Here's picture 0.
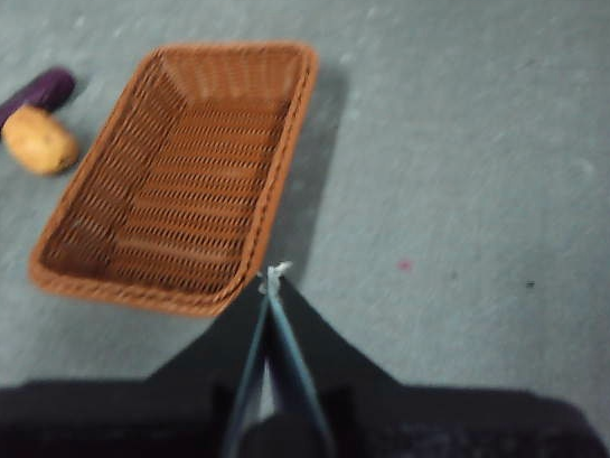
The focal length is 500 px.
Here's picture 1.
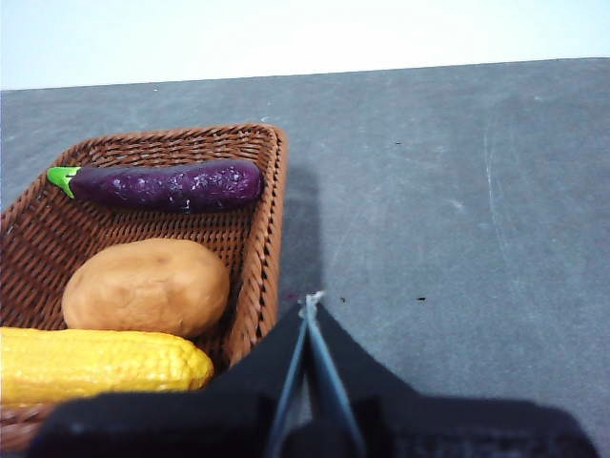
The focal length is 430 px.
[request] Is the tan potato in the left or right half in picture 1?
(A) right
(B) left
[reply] B
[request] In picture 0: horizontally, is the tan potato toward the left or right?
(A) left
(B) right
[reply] A
